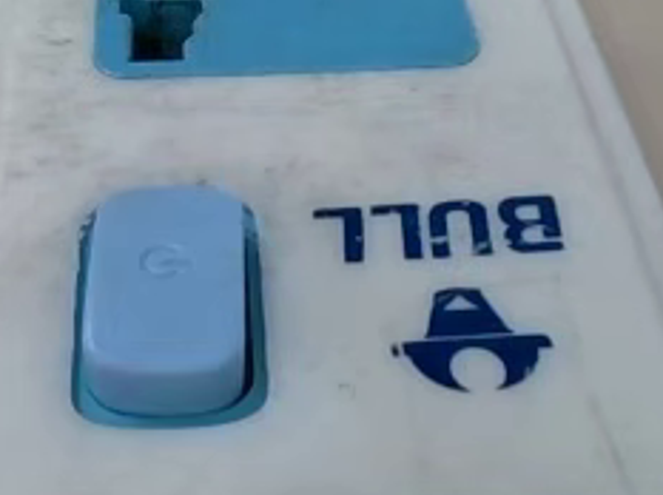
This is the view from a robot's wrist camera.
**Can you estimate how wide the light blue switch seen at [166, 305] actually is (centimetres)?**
About 1cm, judging by the image.

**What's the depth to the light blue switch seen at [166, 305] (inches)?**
It's roughly 3in from the lens.

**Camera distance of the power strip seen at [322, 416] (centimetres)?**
7cm, roughly.

